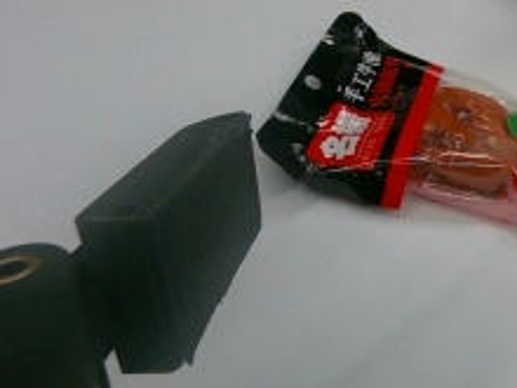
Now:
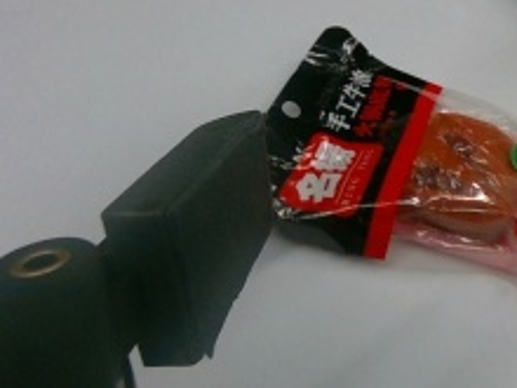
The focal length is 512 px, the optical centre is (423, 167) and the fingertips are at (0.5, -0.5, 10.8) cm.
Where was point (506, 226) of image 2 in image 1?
[505, 179]
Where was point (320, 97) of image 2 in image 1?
[337, 73]
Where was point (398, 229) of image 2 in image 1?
[410, 183]
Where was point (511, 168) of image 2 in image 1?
[508, 133]
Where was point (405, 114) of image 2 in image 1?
[413, 88]
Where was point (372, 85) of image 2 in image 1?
[382, 64]
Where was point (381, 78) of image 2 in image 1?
[390, 59]
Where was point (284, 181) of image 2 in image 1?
[310, 142]
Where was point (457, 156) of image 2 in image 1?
[460, 122]
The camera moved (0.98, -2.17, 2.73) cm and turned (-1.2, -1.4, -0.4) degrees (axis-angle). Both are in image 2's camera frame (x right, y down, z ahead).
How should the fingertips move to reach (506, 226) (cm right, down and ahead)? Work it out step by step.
Match in image 1: (505, 179)
Lens distortion: small
With the camera's turn undone = (505, 179) rotated by (1.2, 1.4, 0.4) degrees = (518, 169)
Shift in y = 169 − 226 = -57 px
Pixels from centre = 169 − 167 = 2 px
Depth = (focal length × move down − pixels from centre × move ahead) ÷ shift = (512 × (-2.17) − 2 × 2.73) ÷ (-57) = (-1111.04 − 5.46) ÷ (-57) = -1116.5 ÷ (-57) = 19.6 cm
Right of the camera = (x − centre x) × depth ÷ focal length = (506 − 423) × 19.6 ÷ 512 = 3.2 cm
Down from the camera = (y − centre y) × depth ÷ focal length = (226 − 167) × 19.6 ÷ 512 = 2.3 cm
Offset = (right, down, depth) − fingertips = (3.2, 2.3, 19.6) − (0.5, -0.5, 10.8) = (2.7, 2.8, 8.8) cm
Between the fingers? no
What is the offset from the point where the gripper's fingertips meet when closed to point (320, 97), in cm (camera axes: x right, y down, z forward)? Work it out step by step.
Match in image 1: (337, 73)
Lens distortion: small
With the camera's turn undone = (337, 73) rotated by (1.2, 1.4, 0.4) degrees = (350, 62)
Shift in y = 62 − 97 = -35 px
Pixels from centre = 62 − 167 = -105 px
Depth = (focal length × move down − pixels from centre × move ahead) ÷ shift = (512 × (-2.17) − (-105) × 2.73) ÷ (-35) = (-1111.04 − (-286.65)) ÷ (-35) = -824.39 ÷ (-35) = 23.6 cm
Right of the camera = (x − centre x) × depth ÷ focal length = (320 − 423) × 23.6 ÷ 512 = -4.7 cm
Down from the camera = (y − centre y) × depth ÷ focal length = (97 − 167) × 23.6 ÷ 512 = -3.2 cm
Offset = (right, down, depth) − fingertips = (-4.7, -3.2, 23.6) − (0.5, -0.5, 10.8) = (-5.2, -2.7, 12.8) cm
Between the fingers? no
